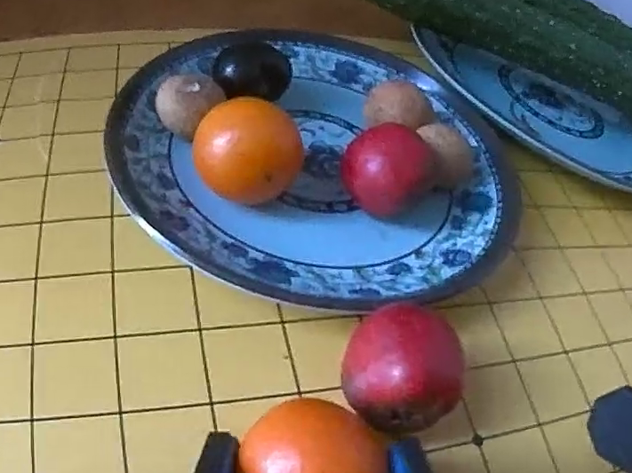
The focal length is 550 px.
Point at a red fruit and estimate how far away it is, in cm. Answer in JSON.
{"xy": [402, 367], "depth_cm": 12.1}
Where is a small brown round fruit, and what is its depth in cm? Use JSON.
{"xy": [185, 98], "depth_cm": 16.9}
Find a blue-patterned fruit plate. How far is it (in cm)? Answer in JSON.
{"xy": [303, 247], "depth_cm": 16.7}
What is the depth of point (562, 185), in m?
0.227
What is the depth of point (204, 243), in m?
0.155
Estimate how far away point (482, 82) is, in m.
0.254
